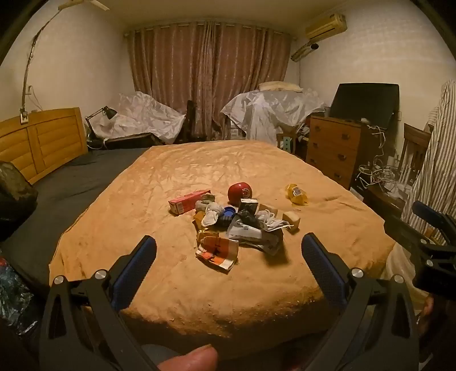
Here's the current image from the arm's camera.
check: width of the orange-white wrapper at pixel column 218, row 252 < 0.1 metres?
yep
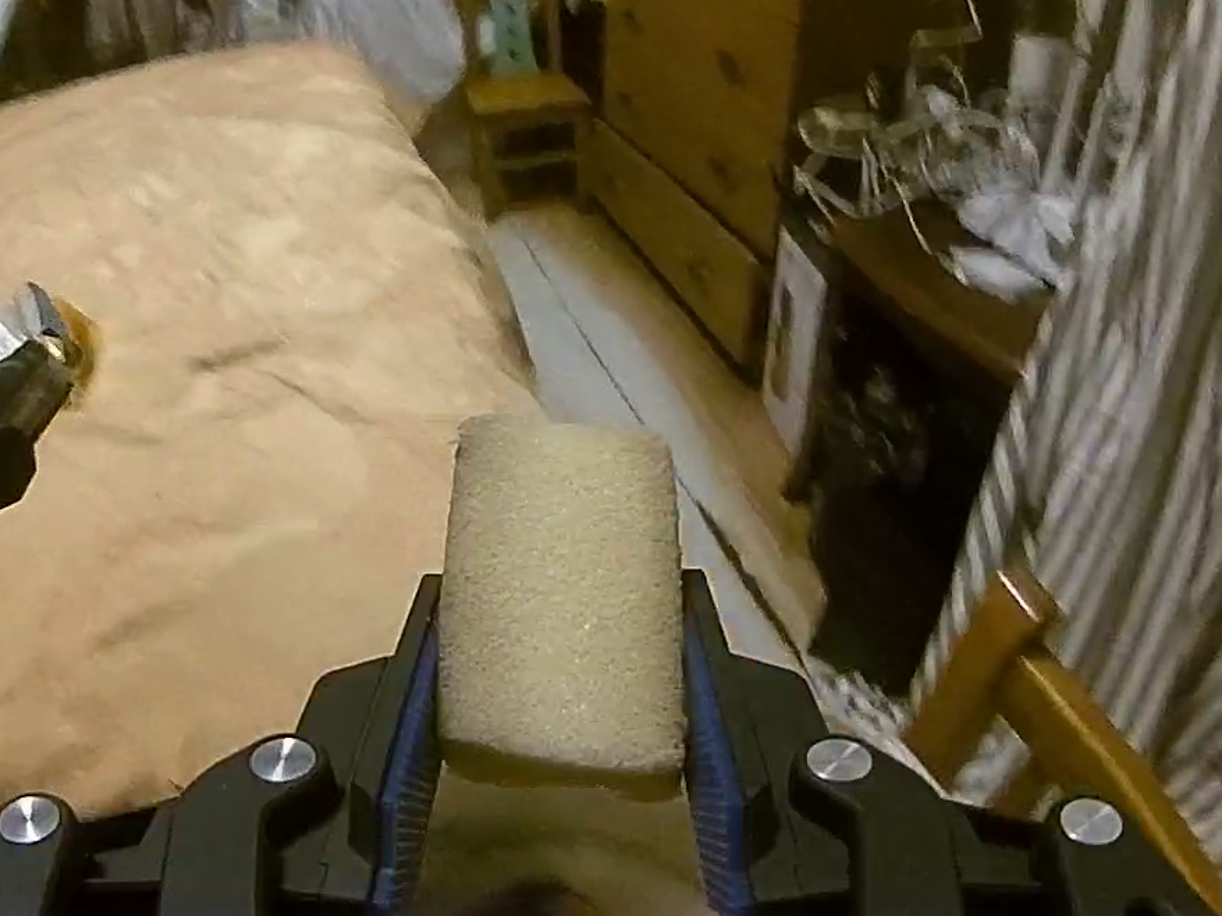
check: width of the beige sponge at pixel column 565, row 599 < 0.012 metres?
nope
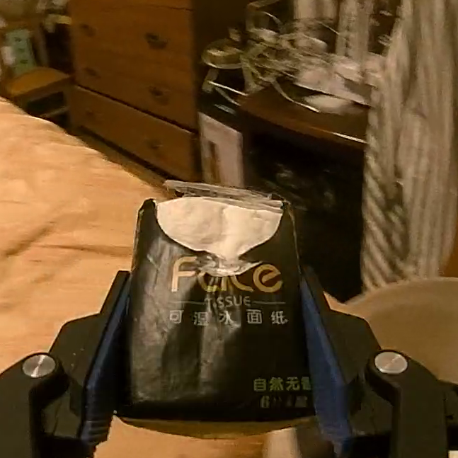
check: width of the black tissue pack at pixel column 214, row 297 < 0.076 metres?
yep
